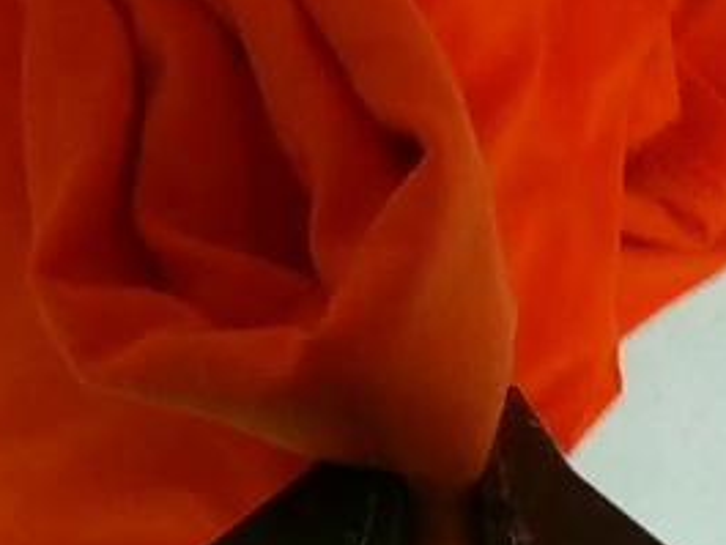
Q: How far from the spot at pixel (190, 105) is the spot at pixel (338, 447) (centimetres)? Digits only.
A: 6.8
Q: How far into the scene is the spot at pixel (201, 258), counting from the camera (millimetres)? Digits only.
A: 157
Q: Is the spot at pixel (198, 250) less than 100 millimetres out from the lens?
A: nope
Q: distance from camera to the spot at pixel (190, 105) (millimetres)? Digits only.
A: 159
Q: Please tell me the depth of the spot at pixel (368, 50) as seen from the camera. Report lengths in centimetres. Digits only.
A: 14.6
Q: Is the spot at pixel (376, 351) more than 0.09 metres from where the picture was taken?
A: yep
